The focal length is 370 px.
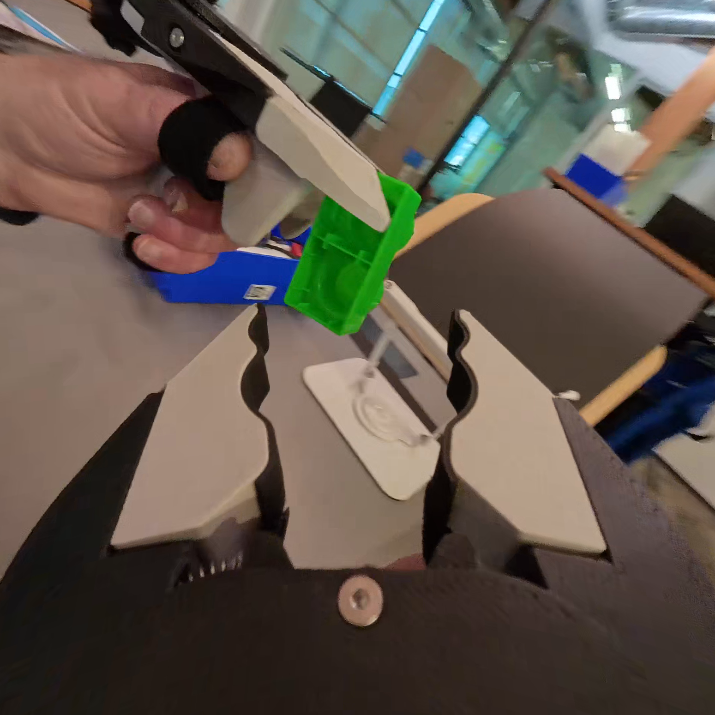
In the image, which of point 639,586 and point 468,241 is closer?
point 639,586

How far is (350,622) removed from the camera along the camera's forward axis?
49 millimetres

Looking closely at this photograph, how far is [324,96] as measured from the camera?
1.359 metres

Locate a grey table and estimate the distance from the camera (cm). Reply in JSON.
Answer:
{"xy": [11, 358], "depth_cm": 33.0}

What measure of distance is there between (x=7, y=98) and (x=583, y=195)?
5.756 feet

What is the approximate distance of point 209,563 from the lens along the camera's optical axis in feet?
0.216

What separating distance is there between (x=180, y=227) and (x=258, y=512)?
0.523 feet

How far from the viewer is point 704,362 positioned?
1.596 meters

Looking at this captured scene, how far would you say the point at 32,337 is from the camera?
1.162ft

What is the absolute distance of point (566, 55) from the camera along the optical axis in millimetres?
3874

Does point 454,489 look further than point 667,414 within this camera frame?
No

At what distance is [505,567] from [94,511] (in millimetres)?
72

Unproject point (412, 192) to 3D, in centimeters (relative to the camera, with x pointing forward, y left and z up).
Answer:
(13.9, -2.1, 6.3)

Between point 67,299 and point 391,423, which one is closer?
point 67,299

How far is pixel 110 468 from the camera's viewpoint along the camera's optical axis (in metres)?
0.072

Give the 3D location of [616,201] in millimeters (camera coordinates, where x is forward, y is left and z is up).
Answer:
(1589, -1128, 682)

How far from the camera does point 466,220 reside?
516 millimetres

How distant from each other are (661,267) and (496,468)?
64.6cm
